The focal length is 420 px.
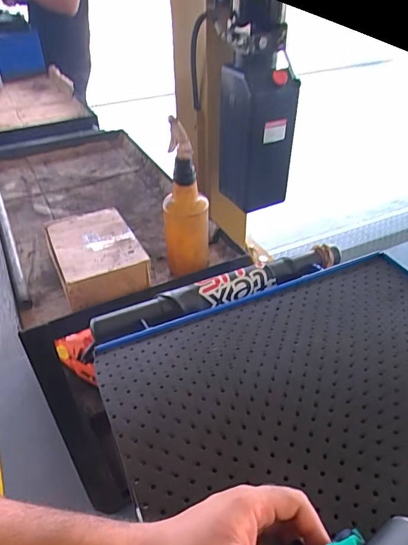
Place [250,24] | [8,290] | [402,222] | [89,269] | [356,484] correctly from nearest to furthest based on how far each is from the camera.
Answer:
[356,484] < [89,269] < [250,24] < [8,290] < [402,222]

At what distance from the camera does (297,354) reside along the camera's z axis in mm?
482

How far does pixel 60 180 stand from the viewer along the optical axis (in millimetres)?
1249

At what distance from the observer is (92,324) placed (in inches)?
23.73

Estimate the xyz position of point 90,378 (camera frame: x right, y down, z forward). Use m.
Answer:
(-0.416, 0.388, 1.534)

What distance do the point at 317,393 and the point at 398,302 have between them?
213 millimetres

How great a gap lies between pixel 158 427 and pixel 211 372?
0.277ft

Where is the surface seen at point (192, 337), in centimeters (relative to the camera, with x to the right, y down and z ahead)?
(-1.4, 8.0, 51.9)

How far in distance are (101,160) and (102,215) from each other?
0.489m

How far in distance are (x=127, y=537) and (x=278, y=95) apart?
45.14 inches

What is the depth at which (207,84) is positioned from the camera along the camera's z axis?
128.6 centimetres

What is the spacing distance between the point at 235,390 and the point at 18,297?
21.10 inches

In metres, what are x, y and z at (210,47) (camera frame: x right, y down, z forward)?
(0.018, -0.645, 1.201)

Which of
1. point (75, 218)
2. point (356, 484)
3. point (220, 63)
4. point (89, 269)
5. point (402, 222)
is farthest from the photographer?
point (402, 222)

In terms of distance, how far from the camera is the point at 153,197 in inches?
45.36

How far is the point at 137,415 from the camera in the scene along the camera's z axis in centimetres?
42.2

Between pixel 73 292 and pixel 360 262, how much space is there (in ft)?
1.582

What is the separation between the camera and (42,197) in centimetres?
113.8

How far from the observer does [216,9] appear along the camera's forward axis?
1.155 metres

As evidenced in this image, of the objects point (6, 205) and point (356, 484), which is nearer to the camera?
point (356, 484)

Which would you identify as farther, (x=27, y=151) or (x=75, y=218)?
(x=27, y=151)

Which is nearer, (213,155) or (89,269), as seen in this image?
(89,269)

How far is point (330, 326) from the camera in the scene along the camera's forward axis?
0.523 m
